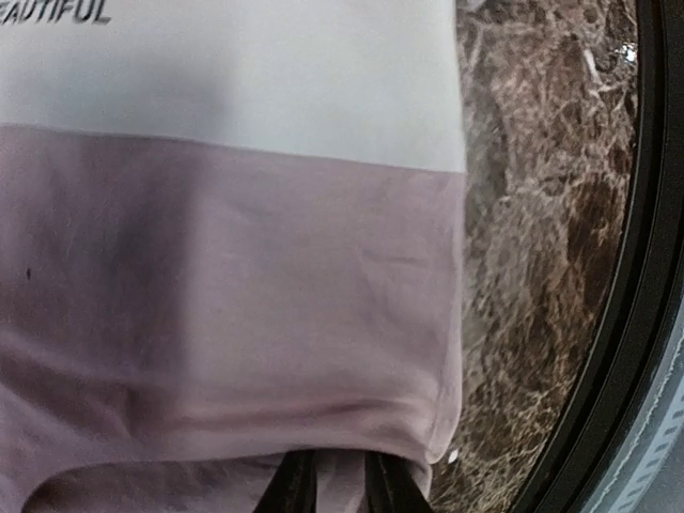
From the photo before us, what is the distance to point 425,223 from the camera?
0.085 meters

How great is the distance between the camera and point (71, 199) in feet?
0.232

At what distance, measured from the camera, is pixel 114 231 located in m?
0.074

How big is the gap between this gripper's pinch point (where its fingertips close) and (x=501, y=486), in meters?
0.072

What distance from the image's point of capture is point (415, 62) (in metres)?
0.076

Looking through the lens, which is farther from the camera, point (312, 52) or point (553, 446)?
point (553, 446)

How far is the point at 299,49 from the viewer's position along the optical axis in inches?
2.85

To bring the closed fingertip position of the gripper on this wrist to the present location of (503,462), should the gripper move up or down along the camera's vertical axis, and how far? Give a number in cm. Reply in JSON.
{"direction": "down", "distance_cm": 1.9}

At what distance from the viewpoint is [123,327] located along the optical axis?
3.09 inches

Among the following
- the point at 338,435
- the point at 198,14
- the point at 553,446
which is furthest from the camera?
the point at 553,446

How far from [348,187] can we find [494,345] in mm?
60

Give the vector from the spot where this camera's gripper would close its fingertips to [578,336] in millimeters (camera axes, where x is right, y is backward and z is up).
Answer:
(79, -8, 28)

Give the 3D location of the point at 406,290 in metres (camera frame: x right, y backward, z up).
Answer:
(0.018, -0.087, -0.008)

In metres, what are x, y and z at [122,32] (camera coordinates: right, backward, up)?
(-0.049, -0.065, 0.053)

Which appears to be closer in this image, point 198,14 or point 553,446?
point 198,14

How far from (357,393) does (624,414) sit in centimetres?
13.0

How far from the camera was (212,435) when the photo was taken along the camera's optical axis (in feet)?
0.281

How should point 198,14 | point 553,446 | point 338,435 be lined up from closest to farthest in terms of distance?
point 198,14, point 338,435, point 553,446

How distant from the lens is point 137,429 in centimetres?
8.3

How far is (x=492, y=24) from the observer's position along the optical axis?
78mm

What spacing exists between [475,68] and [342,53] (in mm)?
34

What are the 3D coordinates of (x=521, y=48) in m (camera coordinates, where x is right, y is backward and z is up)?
(0.052, -0.080, 0.057)

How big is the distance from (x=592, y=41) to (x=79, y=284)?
16.3 centimetres

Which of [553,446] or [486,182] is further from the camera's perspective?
[553,446]

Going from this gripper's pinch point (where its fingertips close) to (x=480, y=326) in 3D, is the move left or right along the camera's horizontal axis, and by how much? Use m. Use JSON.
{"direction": "right", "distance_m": 0.038}

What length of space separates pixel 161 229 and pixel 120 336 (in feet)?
0.096

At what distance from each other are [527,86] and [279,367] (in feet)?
0.321
